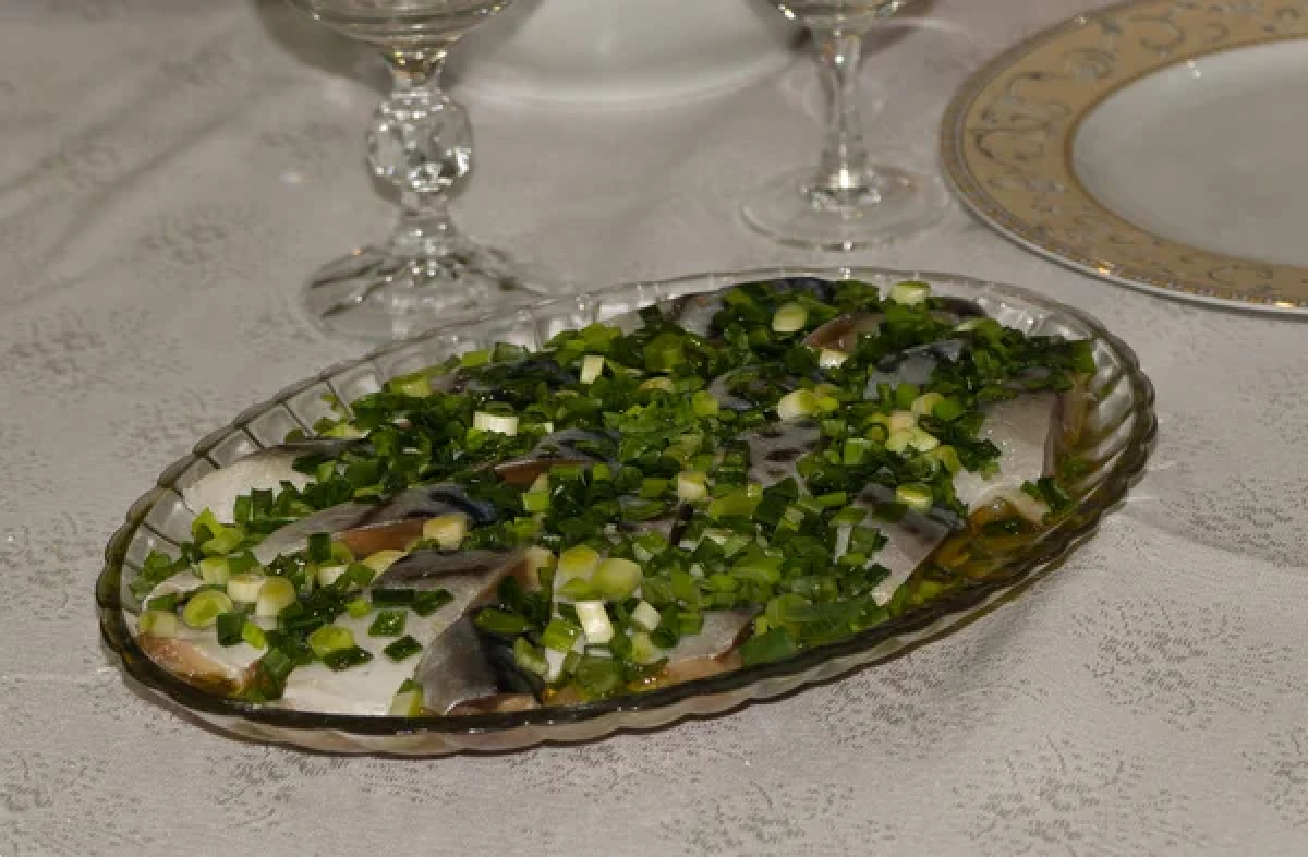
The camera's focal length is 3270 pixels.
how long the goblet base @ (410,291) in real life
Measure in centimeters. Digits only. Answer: 7.1
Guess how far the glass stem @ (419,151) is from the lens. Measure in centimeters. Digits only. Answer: 103.0
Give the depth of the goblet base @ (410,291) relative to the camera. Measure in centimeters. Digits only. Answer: 105.0
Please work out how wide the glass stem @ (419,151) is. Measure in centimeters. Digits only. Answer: 3.2
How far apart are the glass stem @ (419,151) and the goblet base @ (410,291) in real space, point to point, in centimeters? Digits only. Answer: 4.8
